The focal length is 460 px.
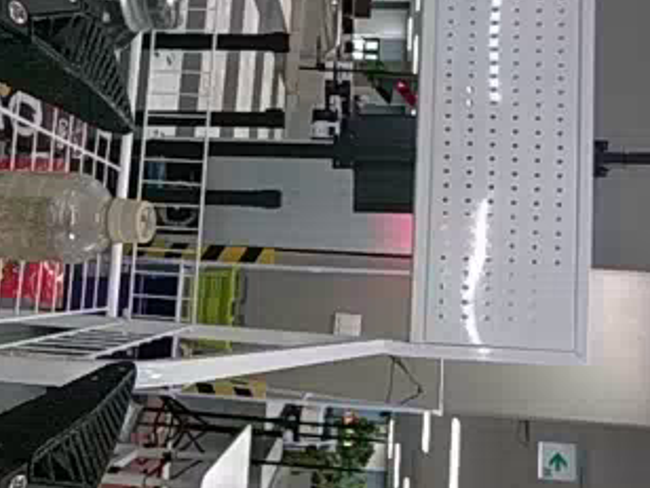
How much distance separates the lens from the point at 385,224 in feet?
7.275

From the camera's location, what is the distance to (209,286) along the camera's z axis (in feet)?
6.186

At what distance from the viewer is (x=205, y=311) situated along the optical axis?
6.114ft

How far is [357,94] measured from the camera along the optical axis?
8.998 meters

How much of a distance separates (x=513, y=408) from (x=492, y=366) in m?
0.206

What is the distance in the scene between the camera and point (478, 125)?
0.520 m

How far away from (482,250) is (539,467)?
3.003 m

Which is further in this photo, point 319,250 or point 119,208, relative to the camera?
point 319,250

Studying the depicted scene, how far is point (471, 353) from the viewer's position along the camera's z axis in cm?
50.1

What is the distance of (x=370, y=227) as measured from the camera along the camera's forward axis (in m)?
2.219

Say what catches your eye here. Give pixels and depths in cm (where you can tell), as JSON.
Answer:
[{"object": "clear bottle", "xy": [28, 216]}, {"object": "cream cap", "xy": [134, 220], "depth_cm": 30.5}]

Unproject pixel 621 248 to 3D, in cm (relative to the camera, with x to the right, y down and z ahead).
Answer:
(165.8, 2.4, 258.4)

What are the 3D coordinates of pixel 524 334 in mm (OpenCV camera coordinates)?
(216, 99, 500)

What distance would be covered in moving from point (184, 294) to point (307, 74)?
6151 millimetres

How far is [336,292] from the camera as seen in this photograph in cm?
217.3

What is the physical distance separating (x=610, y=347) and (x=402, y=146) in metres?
1.424

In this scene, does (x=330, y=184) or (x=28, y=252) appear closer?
(x=28, y=252)
